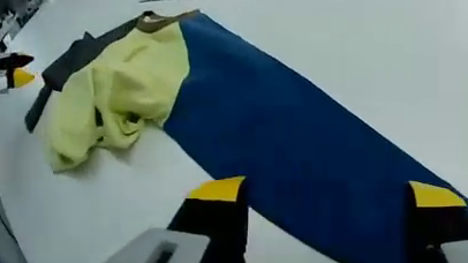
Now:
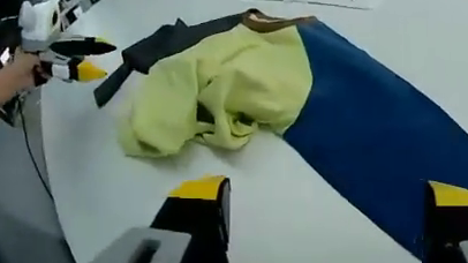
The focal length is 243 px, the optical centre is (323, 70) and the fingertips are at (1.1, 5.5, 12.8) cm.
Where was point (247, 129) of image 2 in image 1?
[133, 126]
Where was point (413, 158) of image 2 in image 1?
[283, 138]
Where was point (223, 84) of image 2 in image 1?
[105, 87]
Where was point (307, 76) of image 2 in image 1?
[182, 69]
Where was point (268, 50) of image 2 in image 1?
[155, 49]
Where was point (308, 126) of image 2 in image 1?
[184, 116]
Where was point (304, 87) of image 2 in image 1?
[176, 79]
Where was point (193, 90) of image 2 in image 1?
[90, 98]
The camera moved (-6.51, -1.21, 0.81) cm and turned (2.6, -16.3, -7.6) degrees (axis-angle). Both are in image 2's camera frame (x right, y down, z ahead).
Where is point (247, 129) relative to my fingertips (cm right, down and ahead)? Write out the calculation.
In image 1: (133, 126)
Lens distortion: too large to triangulate
Depth ≈ 23.0 cm
Right of the camera ≈ -7.6 cm
Down from the camera ≈ 5.9 cm
Offset = (right, down, depth) - fingertips = (-7.6, 5.9, 23.0) - (1.1, 5.5, 12.8) = (-8.7, 0.4, 10.2) cm
Between the fingers? no
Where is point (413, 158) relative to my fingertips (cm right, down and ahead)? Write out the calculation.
In image 1: (283, 138)
Lens distortion: too large to triangulate
Depth ≈ 19.3 cm
Right of the camera ≈ 7.9 cm
Down from the camera ≈ 7.7 cm
Offset = (right, down, depth) - fingertips = (7.9, 7.7, 19.3) - (1.1, 5.5, 12.8) = (6.8, 2.2, 6.5) cm
Between the fingers? no
